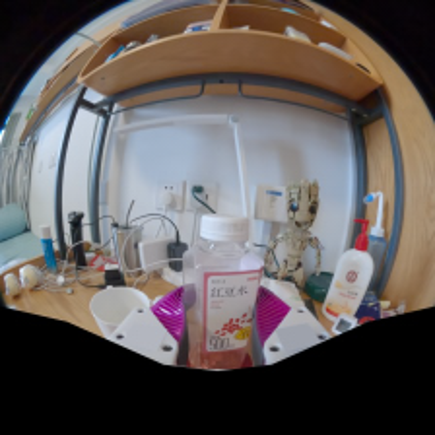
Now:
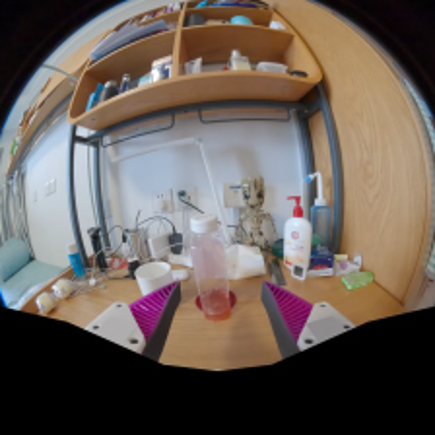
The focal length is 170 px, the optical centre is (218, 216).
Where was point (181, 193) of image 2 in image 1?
[197, 188]
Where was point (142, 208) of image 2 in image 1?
[144, 200]
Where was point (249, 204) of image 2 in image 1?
[294, 220]
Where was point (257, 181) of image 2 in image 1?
[311, 188]
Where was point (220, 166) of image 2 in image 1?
[256, 161]
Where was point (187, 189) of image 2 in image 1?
[206, 185]
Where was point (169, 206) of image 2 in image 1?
[179, 204]
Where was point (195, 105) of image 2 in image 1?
[234, 75]
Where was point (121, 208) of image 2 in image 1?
[119, 195]
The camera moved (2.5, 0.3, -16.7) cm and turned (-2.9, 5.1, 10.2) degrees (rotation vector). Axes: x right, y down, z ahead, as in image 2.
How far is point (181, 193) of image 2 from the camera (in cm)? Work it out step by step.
Same point in image 1: (197, 188)
Lens distortion: small
Without the rotation = (197, 188) rotated by (2.9, -5.1, -10.2) degrees = (176, 184)
Parallax in y = 184 - 193 = -9 px, too small to triangulate
Depth by eye ≈ 59.2 cm
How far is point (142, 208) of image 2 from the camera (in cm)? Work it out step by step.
Same point in image 1: (144, 200)
Lens distortion: too large to triangulate
Depth by eye ≈ 61.6 cm
